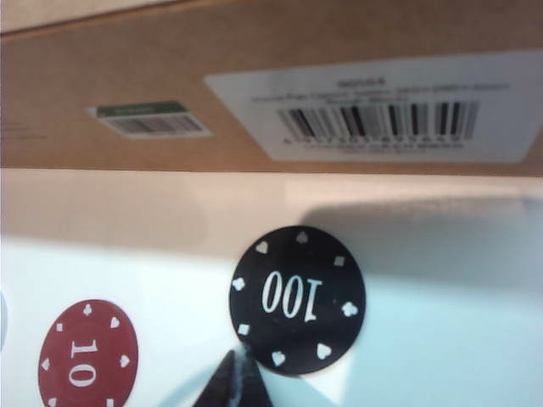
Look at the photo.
- Report the rectangular box seen at (271, 85)'s offset above or below the gripper's aim line in the end effector's frame. Answer in centimeters.
- 6.2 cm up.
- With respect to the gripper, is the black chip seen at (296, 298) located on the left or on the right?
- Right.
- Give the horizontal offset in the image from the fingertips to the rectangular box seen at (271, 85). Answer in centimeters.
- 0.8 cm right.
